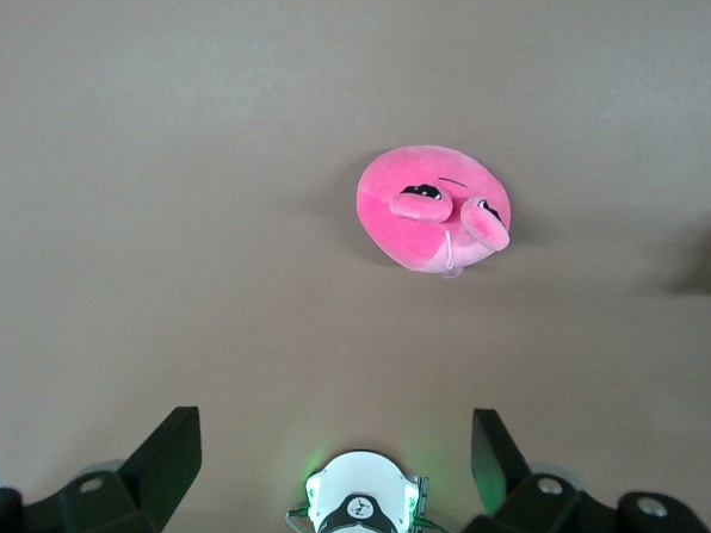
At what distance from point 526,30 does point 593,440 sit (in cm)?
59.5

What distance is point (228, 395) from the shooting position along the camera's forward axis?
2.410ft

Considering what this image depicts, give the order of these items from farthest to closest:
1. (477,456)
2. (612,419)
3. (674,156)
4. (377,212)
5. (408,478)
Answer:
(408,478)
(612,419)
(674,156)
(377,212)
(477,456)

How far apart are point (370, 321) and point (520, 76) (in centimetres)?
38.5

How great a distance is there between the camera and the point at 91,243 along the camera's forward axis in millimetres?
687

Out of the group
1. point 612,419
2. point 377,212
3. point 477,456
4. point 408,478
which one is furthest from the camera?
point 408,478

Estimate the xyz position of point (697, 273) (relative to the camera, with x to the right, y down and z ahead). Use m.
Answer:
(0.468, 0.010, 0.617)

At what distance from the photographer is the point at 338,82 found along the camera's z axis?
1.956ft

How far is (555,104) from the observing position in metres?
0.578

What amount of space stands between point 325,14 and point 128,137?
0.315 metres

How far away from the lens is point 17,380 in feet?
2.505

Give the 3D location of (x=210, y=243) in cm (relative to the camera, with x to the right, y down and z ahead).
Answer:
(-20.9, -3.3, 67.0)

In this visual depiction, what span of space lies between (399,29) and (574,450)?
25.99 inches

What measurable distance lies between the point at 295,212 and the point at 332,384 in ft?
0.882

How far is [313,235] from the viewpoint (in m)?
0.653

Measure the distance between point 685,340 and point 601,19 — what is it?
450 millimetres

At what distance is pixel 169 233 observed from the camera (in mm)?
671

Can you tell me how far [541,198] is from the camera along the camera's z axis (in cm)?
61.1

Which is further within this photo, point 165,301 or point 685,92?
point 165,301

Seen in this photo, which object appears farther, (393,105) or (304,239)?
(304,239)

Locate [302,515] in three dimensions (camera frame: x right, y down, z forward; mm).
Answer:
(-85, 398, 738)

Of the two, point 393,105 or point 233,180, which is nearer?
point 393,105

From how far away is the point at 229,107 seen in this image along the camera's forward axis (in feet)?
2.024
